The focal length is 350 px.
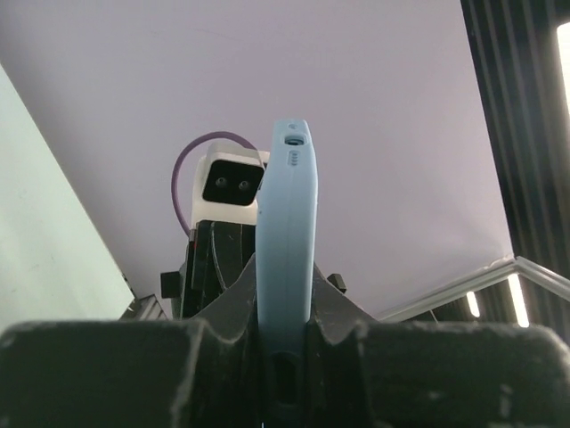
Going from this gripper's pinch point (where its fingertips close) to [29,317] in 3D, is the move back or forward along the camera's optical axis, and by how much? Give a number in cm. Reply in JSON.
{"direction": "forward", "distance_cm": 33.9}

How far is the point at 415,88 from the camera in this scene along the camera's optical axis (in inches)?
31.34

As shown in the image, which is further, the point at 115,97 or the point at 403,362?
the point at 115,97

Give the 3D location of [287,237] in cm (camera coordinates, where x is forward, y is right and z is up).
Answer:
(7.8, 0.0, -0.5)

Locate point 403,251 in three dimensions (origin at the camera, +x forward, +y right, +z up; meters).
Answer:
(0.900, 0.300, -0.091)

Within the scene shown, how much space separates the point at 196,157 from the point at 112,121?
0.19 m

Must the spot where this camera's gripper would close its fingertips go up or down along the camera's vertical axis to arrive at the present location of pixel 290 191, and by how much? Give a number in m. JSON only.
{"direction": "up", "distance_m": 0.023}

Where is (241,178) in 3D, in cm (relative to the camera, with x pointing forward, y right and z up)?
(27.2, -3.6, 3.0)

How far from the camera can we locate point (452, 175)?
33.79 inches

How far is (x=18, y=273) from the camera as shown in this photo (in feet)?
1.63

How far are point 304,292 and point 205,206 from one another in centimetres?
20.7

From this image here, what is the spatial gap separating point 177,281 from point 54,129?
61.1 cm

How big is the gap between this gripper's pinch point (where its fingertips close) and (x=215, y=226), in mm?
117

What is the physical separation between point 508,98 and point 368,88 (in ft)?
7.05

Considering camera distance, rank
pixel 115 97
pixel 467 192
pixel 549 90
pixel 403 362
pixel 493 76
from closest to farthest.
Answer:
pixel 403 362, pixel 115 97, pixel 467 192, pixel 549 90, pixel 493 76

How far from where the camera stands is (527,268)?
88.3 centimetres

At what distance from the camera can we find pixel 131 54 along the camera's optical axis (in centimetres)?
72.8

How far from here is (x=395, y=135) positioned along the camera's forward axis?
0.82 metres

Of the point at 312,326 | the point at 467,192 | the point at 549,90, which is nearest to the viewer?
the point at 312,326

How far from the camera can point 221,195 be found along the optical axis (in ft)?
0.91

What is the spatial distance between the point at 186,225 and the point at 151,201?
97 millimetres

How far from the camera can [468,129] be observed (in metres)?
0.83

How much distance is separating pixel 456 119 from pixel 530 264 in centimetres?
42.8

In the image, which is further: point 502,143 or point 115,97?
point 502,143

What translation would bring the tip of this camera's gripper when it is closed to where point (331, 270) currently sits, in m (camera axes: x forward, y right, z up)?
(0.742, 0.113, -0.120)

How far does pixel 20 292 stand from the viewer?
490 millimetres
